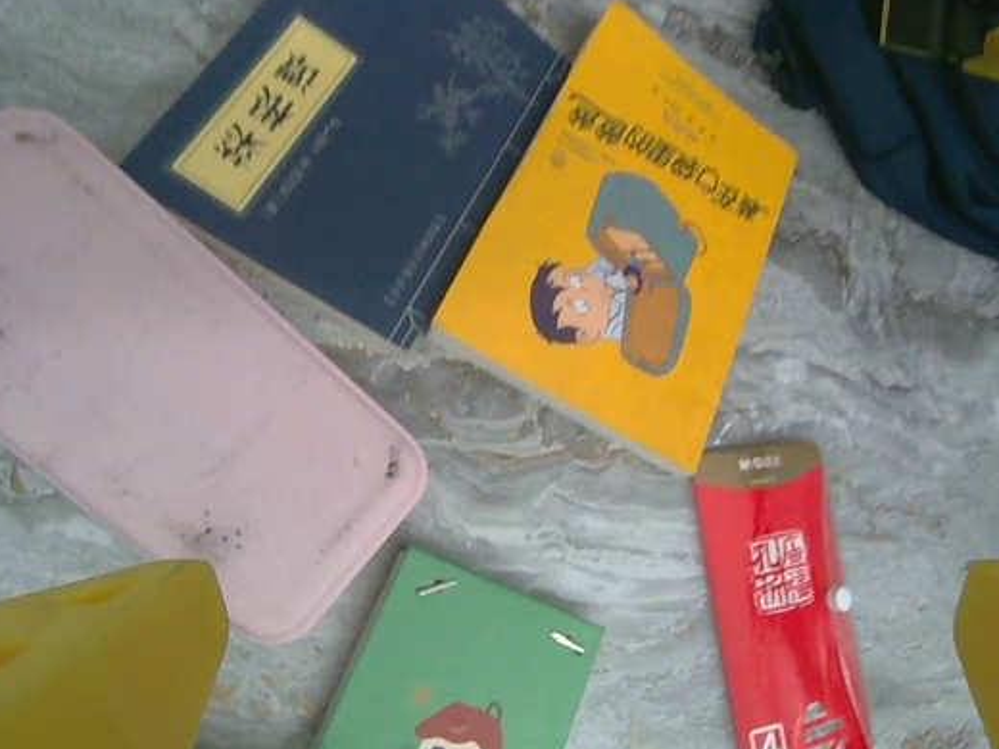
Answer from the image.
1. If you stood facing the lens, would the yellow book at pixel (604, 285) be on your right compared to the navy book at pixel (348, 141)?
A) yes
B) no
B
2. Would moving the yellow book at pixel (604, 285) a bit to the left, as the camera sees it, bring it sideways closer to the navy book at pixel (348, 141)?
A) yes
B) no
A
